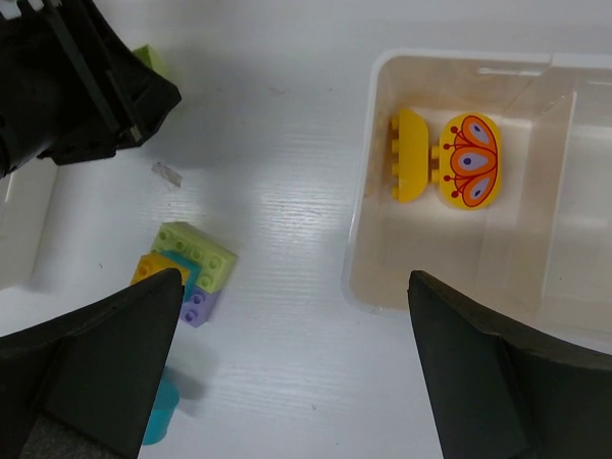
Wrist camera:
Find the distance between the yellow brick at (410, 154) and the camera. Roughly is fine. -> 27 centimetres.
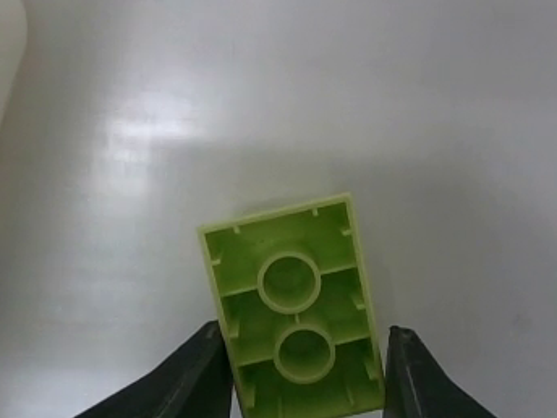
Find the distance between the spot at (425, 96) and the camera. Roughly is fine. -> 15 centimetres.
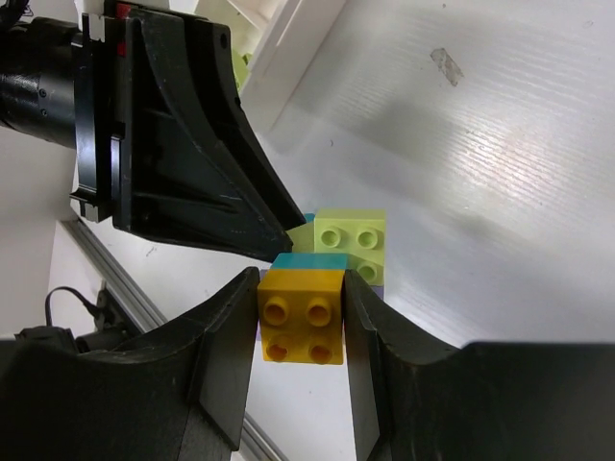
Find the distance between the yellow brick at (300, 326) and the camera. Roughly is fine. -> 14 centimetres.
